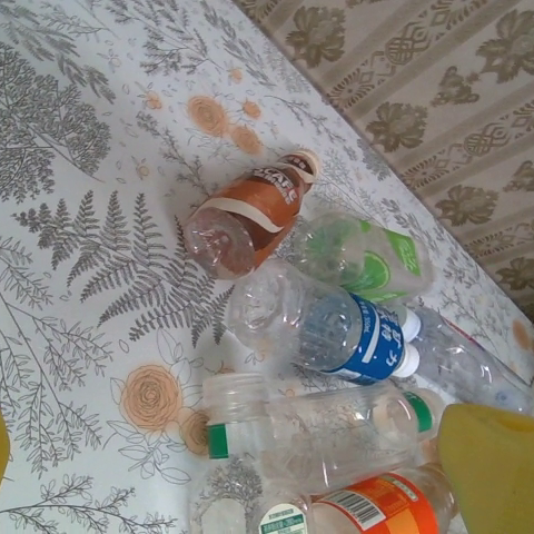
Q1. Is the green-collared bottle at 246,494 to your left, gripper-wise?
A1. No

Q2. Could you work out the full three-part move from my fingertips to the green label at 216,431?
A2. Travel 0.0 inches to the left, 4.8 inches down and 4.5 inches forward.

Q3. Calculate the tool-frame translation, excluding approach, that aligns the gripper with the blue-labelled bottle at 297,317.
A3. The sideways and vertical offset from the gripper's axis to the blue-labelled bottle at 297,317 is 2.0 inches to the right and 3.0 inches down.

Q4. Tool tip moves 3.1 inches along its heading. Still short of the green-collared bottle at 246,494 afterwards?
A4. Yes

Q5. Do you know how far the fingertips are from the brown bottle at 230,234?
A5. It measures 7.5 inches.

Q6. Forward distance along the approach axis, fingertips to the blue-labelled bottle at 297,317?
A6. About 6.5 inches along the axis.

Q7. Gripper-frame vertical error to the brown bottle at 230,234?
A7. For the arm to point straight at the brown bottle at 230,234, its up/down shift in gripper coordinates is 1.2 inches down.

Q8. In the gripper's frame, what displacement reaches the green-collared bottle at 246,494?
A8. In the end effector's frame, the offset from the fingertips to the green-collared bottle at 246,494 is 0.7 inches to the right, 7.3 inches down and 4.7 inches forward.

